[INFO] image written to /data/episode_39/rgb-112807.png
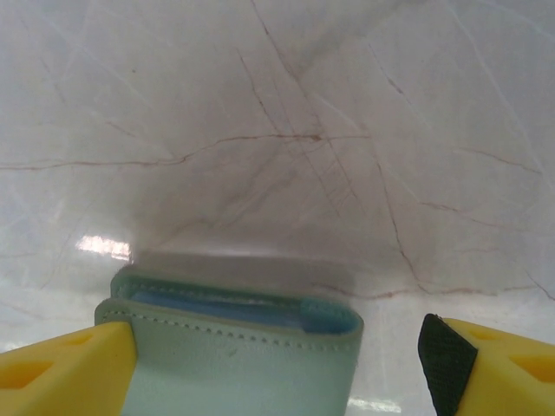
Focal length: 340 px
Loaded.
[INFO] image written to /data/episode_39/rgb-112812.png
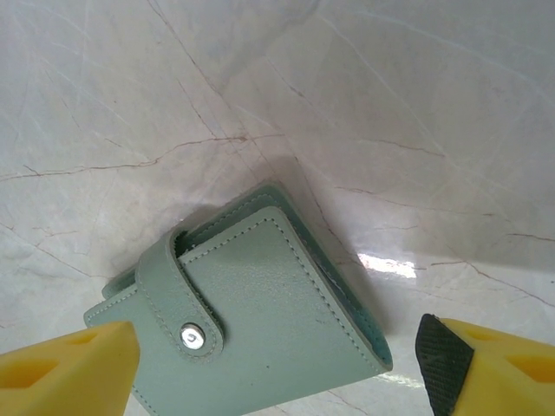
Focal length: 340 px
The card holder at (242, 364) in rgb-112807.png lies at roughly 3.6 in from the camera.
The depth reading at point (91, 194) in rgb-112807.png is 3.8 in.
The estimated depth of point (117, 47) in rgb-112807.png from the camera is 3.3 in.
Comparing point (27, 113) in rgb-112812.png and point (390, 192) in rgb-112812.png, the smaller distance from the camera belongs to point (390, 192) in rgb-112812.png.
